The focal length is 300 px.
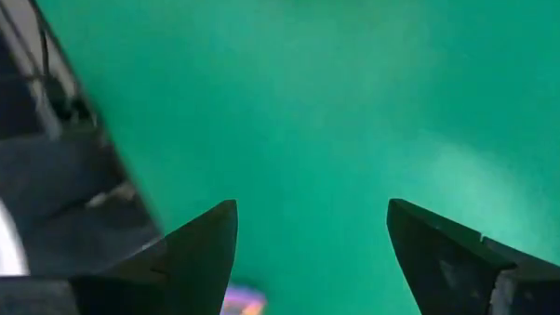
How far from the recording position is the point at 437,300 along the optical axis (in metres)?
0.08

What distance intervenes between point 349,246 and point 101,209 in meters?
0.32

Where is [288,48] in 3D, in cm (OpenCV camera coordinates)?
(0.7, -8.9, 25.0)

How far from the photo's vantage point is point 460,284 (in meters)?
0.07

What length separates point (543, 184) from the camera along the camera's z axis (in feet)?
0.60

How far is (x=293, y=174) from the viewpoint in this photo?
270 millimetres

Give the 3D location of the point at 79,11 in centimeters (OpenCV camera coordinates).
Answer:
(-24.1, -17.6, 37.0)

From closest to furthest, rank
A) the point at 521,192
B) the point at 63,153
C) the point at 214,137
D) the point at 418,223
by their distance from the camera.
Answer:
the point at 418,223
the point at 521,192
the point at 214,137
the point at 63,153

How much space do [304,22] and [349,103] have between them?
73 millimetres

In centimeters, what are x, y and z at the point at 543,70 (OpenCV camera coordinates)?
(15.7, -5.2, 17.5)

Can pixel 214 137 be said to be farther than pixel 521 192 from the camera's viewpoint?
Yes

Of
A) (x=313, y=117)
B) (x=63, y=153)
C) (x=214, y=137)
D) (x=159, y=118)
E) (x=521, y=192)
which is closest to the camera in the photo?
(x=521, y=192)

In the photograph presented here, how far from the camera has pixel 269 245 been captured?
297mm

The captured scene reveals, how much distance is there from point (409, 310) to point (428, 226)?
202 mm

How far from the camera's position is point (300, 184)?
0.27 m

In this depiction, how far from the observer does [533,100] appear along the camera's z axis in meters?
0.18

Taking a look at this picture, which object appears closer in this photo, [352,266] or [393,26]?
[393,26]

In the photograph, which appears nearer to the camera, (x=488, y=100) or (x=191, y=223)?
(x=191, y=223)

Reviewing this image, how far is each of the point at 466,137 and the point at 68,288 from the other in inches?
8.85

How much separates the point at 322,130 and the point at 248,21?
11.4 centimetres

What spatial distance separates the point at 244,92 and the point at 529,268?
24.9cm

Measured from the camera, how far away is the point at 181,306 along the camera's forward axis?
0.06 m

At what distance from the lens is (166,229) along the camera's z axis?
0.37 meters
